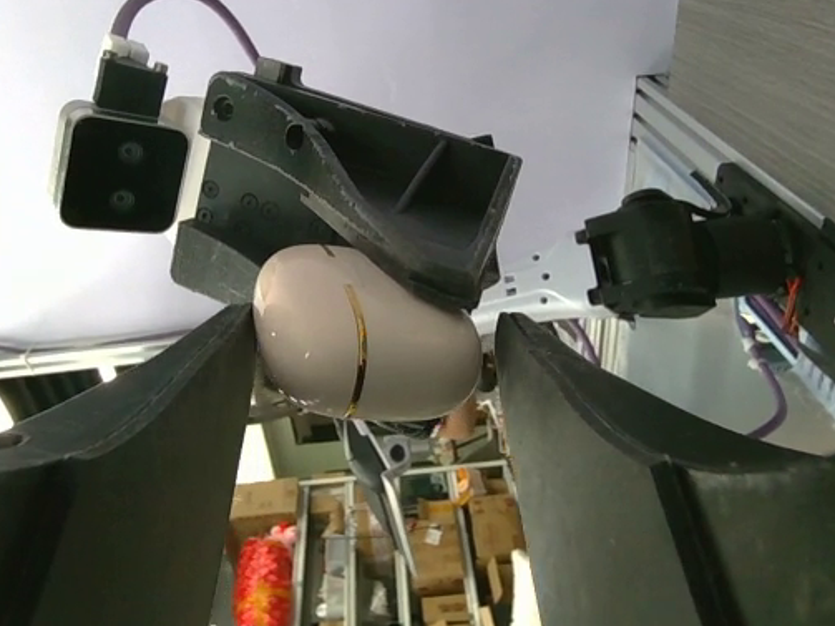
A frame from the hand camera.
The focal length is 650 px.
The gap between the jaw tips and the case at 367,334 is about 2.5 cm.
